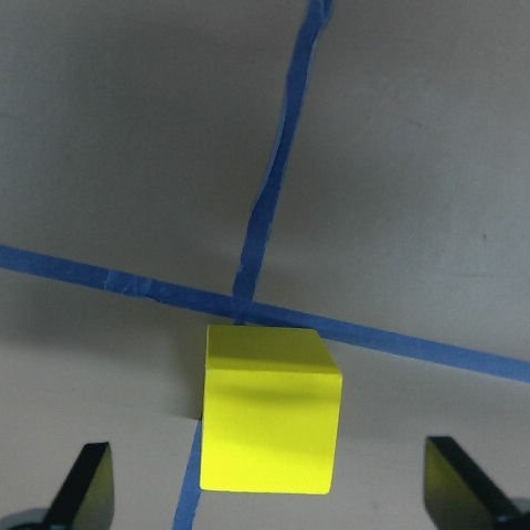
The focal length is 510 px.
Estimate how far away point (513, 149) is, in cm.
21.7
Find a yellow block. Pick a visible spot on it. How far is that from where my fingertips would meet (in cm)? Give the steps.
Where the fingertips would meet: pixel (264, 450), depth ~ 16.0 cm
Yellow block: pixel (272, 378), depth ~ 18.2 cm
Ahead = object depth - fingertip depth = 18.2 - 16.0 = 2.2 cm
Right of the fingertips ~ 0.4 cm
Down from the fingertips ~ -1.8 cm
Total distance = sqrt(ahead**2 + right**2 + down**2) = sqrt(2.2**2 + 0.4**2 + (-1.8)**2) = 2.9 cm
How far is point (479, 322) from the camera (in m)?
0.232
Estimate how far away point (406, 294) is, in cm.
22.9
